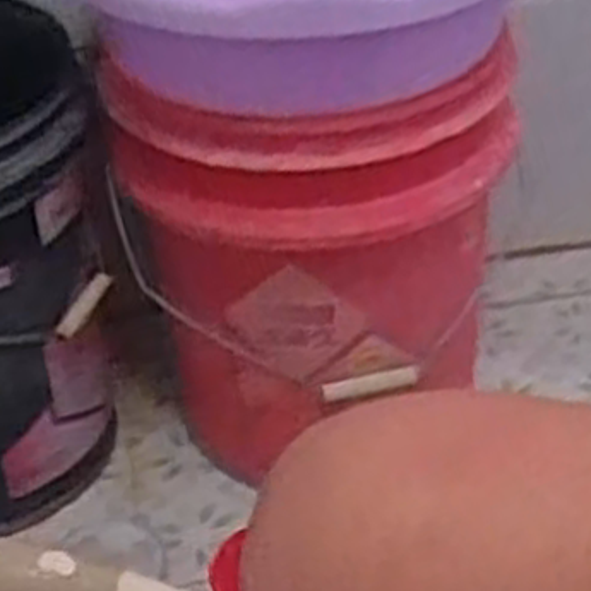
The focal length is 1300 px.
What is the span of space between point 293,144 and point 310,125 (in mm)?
19

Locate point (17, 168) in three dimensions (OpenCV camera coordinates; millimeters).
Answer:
(-200, -91, 947)

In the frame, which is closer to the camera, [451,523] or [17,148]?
[451,523]

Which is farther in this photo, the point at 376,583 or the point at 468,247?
the point at 468,247

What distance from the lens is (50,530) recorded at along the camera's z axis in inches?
45.46

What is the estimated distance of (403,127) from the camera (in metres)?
0.895

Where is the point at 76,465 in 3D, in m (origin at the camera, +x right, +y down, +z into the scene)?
(-0.195, 0.151, 1.149)

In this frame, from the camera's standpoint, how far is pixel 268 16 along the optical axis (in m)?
0.800

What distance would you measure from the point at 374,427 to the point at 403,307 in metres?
0.536

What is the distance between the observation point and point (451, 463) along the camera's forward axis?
1.476ft

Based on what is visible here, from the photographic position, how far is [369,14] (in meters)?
0.824

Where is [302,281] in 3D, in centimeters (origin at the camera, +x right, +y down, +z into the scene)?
(0.5, -1.0, 98.1)

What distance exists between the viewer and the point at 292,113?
2.863 ft

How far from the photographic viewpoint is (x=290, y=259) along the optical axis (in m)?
0.959

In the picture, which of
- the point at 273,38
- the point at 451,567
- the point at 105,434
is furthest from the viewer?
the point at 105,434

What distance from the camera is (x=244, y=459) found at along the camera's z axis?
3.784 feet

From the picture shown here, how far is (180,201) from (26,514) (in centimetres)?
36.0

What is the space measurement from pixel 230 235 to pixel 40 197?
140 millimetres

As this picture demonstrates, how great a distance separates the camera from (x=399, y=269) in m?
0.965

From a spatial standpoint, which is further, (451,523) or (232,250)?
(232,250)

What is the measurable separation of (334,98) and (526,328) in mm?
522

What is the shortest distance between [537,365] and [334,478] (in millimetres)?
851

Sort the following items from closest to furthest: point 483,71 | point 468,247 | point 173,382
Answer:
point 483,71 < point 468,247 < point 173,382
